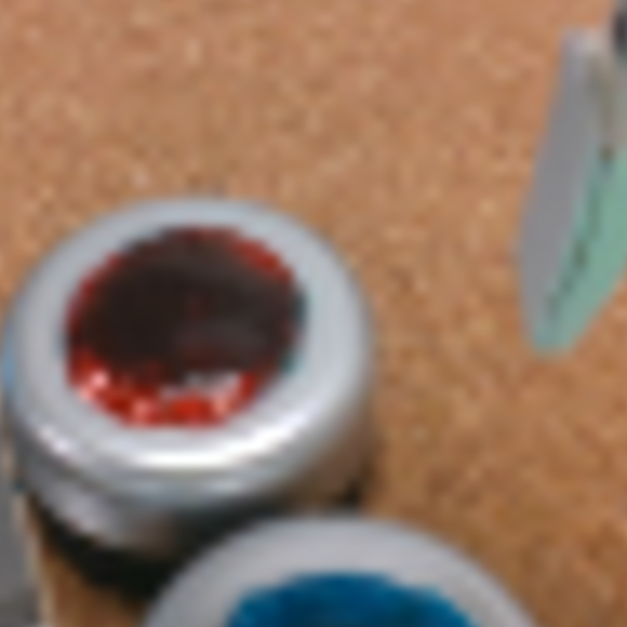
The camera sees the spot at (20,180) at a depth of 12.4 in.
From the viewpoint of this photo, the round metal-rimmed red light switch near (193,366) is 8.9 in away.
The depth of the spot at (20,113) is 12.9 in.
Looking through the camera, the spot at (113,180) is about 12.4 in away.
